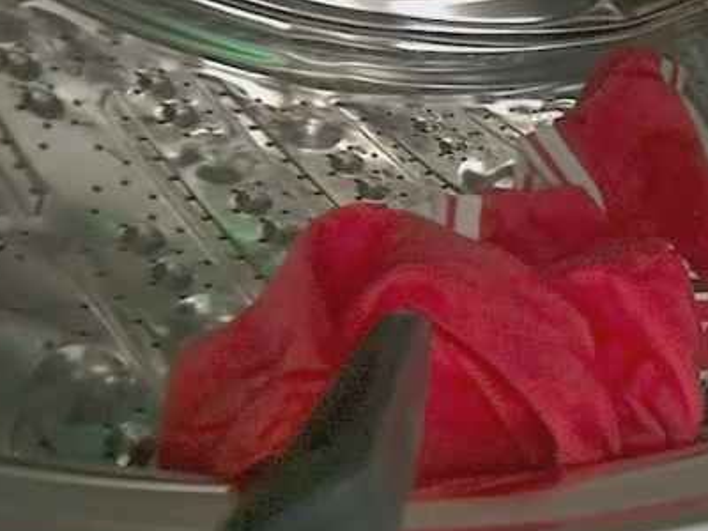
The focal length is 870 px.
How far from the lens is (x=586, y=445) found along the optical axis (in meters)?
0.188

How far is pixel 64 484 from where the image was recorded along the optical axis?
16.6cm

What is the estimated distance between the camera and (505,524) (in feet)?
0.587

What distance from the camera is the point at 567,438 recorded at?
7.39 inches
